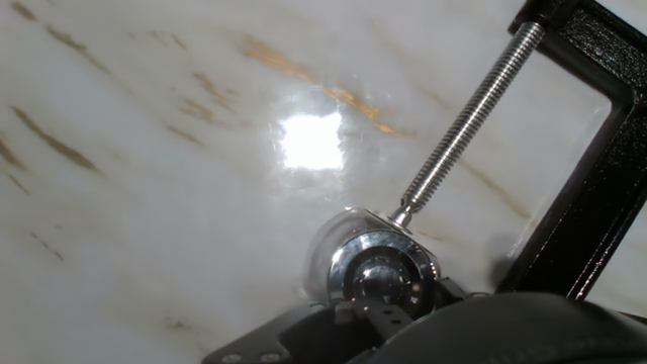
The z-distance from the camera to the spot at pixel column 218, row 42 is 309 millimeters.
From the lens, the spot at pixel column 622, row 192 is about 295 millimeters away.
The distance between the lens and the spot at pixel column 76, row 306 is 300 millimeters.
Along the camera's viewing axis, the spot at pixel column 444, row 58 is 310 millimeters out.
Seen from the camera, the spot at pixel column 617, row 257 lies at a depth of 305 millimeters.
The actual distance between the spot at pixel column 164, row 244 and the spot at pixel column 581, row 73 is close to 301 millimeters.
